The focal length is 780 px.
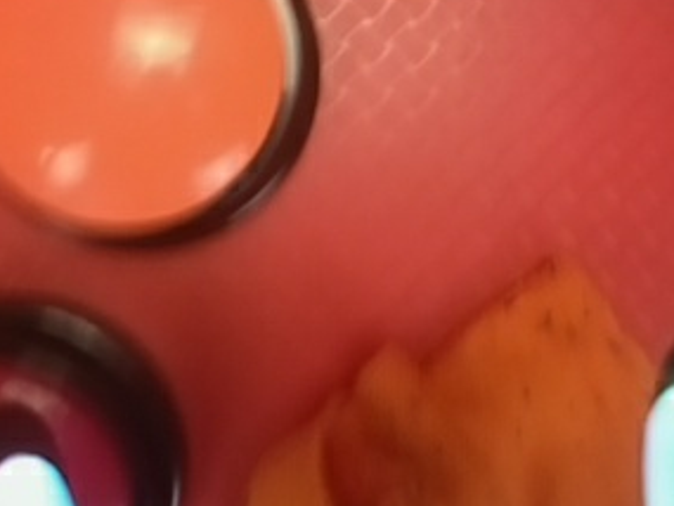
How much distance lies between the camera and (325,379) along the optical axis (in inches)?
8.03

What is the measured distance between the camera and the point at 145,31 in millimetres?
161

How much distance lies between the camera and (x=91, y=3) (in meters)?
0.160

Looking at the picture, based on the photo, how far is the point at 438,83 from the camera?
0.196 m

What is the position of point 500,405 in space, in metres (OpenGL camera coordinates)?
(0.039, -0.037, -0.190)

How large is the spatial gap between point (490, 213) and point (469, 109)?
0.090 ft

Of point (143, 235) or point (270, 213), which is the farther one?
point (270, 213)

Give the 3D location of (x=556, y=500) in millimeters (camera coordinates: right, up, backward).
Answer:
(52, -59, -188)

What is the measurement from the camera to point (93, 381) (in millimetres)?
185

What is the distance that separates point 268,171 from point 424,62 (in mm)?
52

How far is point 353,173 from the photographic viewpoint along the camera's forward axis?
0.649ft

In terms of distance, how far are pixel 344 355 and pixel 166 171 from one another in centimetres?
6.9

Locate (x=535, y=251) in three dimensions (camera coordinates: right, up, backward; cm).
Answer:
(5.1, 0.0, -20.2)

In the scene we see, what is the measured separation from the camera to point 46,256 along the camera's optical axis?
198mm

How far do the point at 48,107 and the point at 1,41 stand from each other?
0.056ft

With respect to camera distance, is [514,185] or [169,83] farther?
[514,185]

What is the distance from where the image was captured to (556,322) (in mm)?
194

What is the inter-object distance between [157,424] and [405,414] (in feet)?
0.201

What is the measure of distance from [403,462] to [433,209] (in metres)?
0.063

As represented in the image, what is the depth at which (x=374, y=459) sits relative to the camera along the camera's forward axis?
6.93 inches
